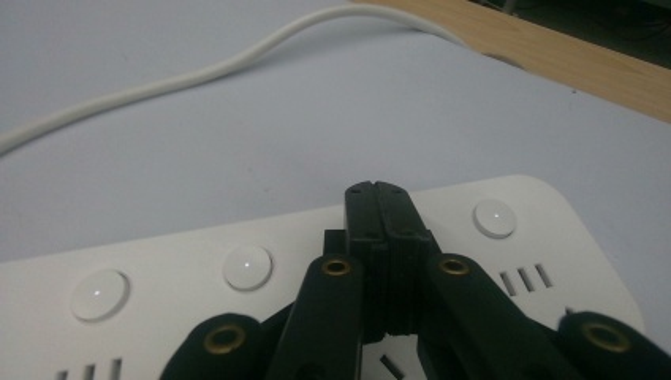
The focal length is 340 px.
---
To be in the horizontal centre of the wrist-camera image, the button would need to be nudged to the left.
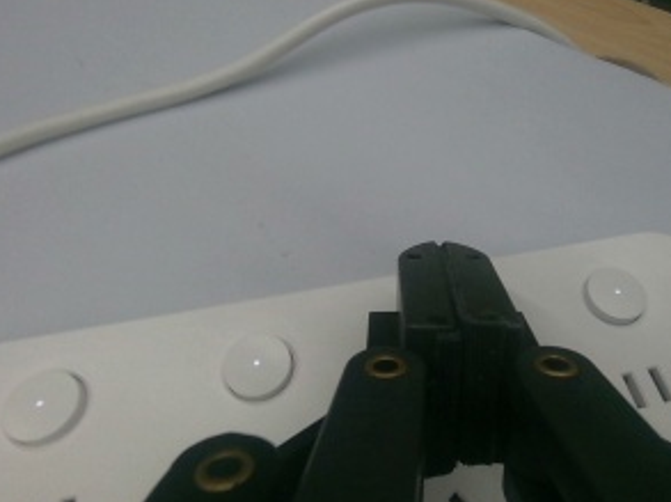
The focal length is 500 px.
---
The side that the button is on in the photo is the right.
